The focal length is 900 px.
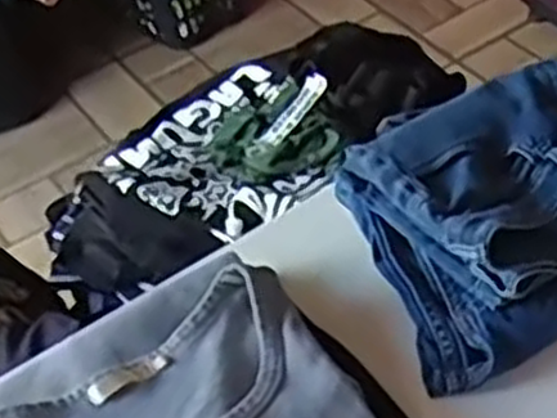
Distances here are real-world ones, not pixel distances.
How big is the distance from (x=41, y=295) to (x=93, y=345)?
568mm

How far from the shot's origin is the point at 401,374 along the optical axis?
2.211ft

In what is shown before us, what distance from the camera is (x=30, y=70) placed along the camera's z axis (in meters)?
2.226

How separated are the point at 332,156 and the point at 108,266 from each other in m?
0.322

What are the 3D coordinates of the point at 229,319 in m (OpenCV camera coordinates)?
(-0.033, 0.082, 0.687)

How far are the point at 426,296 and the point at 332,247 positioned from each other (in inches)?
4.61

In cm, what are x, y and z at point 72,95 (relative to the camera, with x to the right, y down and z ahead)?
(-45.6, -25.5, 230.8)

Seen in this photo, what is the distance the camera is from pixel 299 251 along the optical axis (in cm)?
78.7

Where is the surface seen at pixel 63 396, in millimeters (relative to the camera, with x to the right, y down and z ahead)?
(-144, 132, 667)

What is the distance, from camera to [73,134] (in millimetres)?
2257

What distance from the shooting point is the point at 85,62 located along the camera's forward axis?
231.3 centimetres

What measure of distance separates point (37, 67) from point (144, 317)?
1.625 metres

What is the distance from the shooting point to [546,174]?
0.693 metres

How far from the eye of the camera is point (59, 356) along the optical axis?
70.1 cm

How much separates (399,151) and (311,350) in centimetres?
18.1

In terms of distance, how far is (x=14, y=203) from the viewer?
2124 mm

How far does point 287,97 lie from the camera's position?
115.7 cm

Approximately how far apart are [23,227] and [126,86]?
46.1 centimetres
